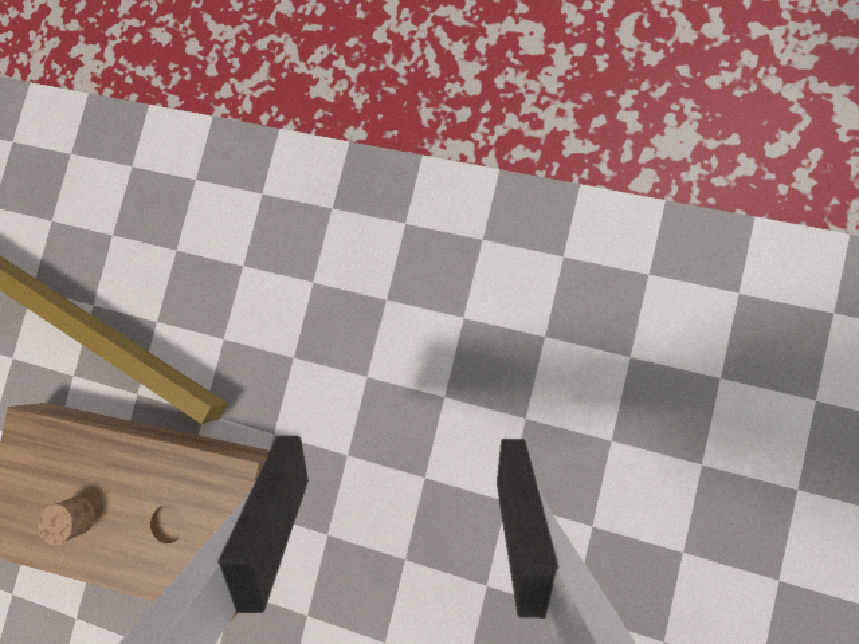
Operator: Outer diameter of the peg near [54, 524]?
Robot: 1.6 centimeters.
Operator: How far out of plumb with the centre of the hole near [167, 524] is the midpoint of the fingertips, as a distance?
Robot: 11.5 centimeters.
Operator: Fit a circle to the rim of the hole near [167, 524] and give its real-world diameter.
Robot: 1.6 centimeters.
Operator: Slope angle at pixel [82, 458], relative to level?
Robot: 0 deg.
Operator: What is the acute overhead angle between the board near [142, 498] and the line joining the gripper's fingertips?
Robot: 9 deg.
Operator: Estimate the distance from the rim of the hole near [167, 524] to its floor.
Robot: 0.3 centimeters.
